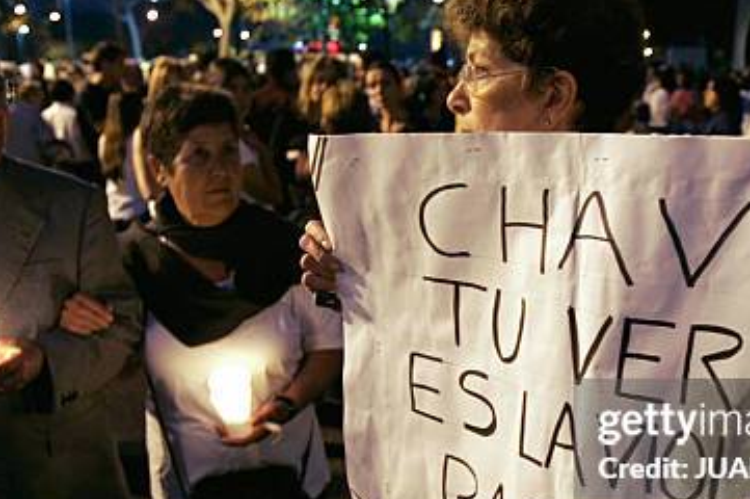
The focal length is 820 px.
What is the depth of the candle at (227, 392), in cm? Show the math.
Opposite edges: (227, 362), (233, 431)
True span: about 16.8 cm
Span in the image = sqrt((233 - 227)^2 + (431 - 362)^2) = 69 px
Distance from the camera = focal length * true span / span in the image = 820 * 16.8 / 69 = 199.7 cm
